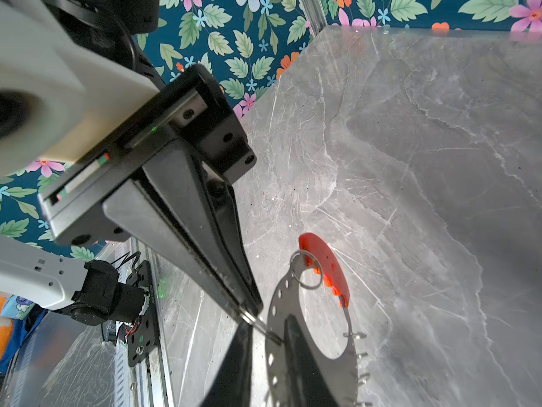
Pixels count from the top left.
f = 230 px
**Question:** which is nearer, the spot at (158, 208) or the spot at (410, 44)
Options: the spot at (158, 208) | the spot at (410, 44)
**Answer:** the spot at (158, 208)

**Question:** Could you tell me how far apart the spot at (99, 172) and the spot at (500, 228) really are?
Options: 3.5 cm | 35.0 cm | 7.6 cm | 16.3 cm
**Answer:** 35.0 cm

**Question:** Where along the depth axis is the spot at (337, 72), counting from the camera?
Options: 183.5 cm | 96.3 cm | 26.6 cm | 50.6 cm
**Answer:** 50.6 cm

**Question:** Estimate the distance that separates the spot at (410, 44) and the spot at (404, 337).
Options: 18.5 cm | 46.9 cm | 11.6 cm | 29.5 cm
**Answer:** 46.9 cm

